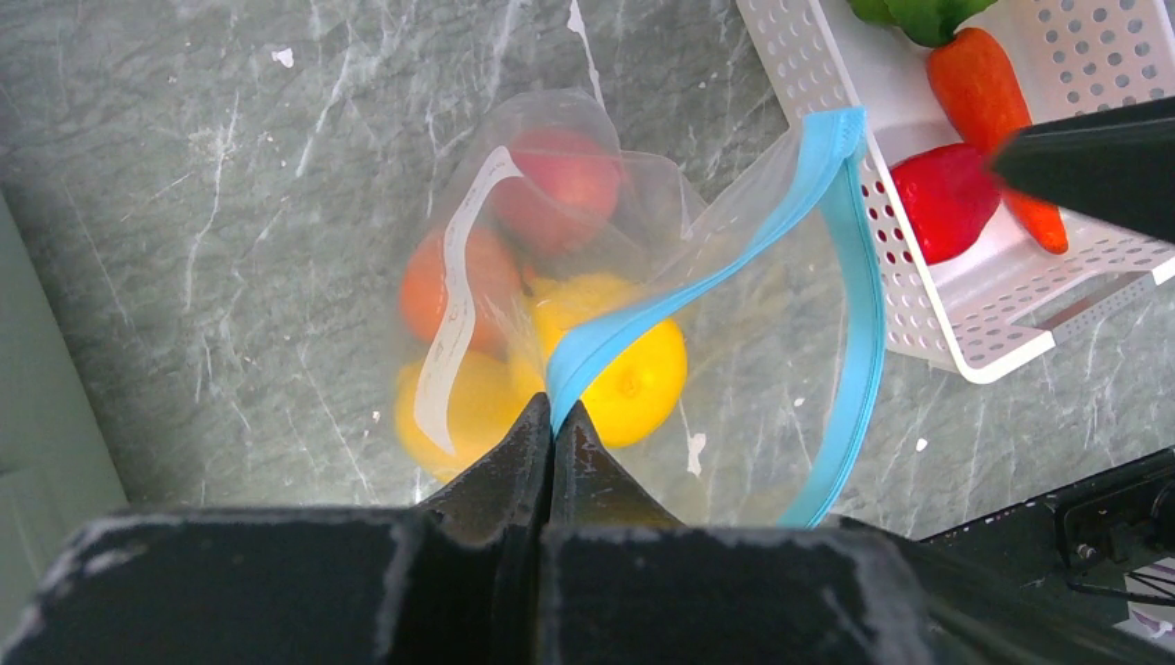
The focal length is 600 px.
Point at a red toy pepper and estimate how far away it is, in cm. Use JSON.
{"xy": [942, 201], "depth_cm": 35.5}
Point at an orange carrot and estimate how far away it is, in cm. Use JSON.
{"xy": [991, 90], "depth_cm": 38.4}
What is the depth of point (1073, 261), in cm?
41.7
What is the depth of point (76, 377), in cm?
33.6
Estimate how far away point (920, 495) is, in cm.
44.6
